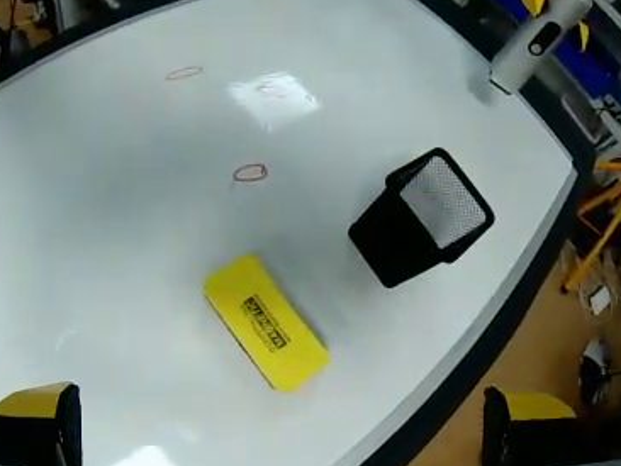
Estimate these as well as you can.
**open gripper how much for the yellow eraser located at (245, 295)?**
4.7 centimetres

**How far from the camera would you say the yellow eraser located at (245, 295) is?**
27.3 centimetres

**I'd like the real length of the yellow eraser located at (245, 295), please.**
10.7 centimetres

